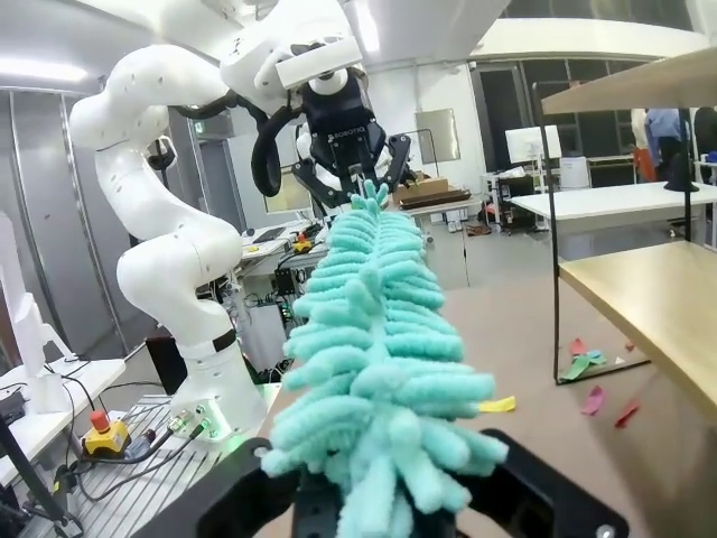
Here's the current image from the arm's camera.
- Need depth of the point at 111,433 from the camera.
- 0.68 m
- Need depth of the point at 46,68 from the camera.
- 2.29 m
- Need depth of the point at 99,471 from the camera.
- 0.63 m
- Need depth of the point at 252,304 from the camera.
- 2.40 m
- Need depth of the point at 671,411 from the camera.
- 0.35 m
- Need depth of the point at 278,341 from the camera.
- 2.40 m
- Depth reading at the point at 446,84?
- 5.80 m
